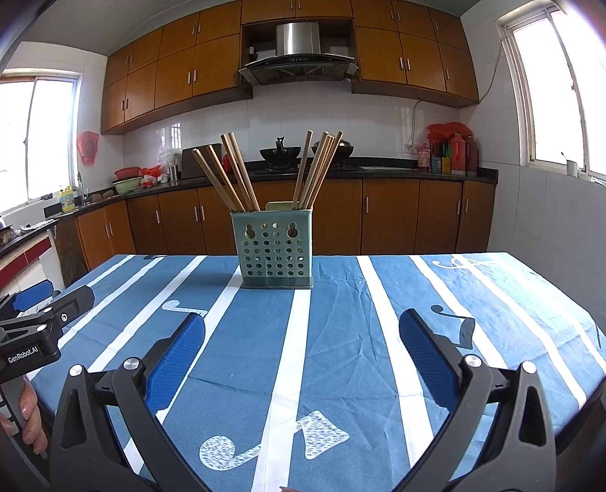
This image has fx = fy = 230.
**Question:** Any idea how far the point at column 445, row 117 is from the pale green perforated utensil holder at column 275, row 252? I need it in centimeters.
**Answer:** 232.6 centimeters

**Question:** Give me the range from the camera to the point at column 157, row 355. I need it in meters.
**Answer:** 0.072 meters

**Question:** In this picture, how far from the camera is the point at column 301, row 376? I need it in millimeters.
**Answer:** 232 millimeters

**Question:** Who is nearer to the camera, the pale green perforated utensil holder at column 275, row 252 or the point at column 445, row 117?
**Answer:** the pale green perforated utensil holder at column 275, row 252

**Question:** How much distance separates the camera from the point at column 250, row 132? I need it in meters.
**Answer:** 1.895 meters

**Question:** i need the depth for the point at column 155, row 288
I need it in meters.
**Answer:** 0.407 meters

